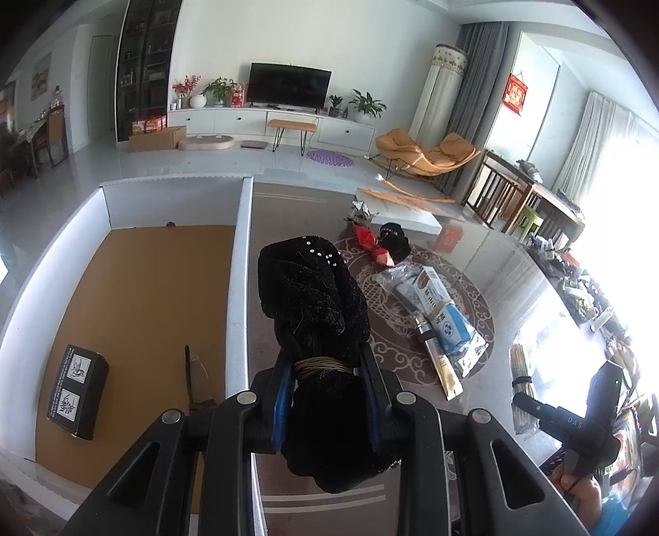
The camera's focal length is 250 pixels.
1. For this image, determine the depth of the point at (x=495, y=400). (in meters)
0.30 m
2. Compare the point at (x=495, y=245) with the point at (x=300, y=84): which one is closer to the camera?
the point at (x=495, y=245)
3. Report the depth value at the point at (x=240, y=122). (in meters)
2.25 m
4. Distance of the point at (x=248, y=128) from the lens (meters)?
2.31 m
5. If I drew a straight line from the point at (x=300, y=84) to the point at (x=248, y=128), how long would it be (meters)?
0.77 m
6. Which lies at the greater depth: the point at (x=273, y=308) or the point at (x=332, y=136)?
the point at (x=332, y=136)
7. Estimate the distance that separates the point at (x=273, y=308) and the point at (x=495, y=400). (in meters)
0.38 m
